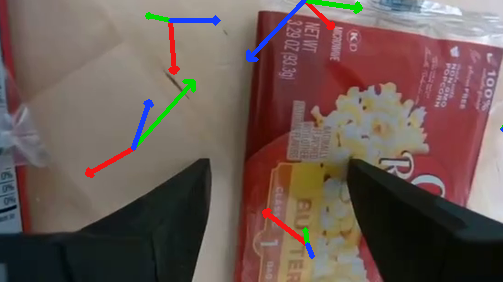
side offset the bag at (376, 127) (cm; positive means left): -3
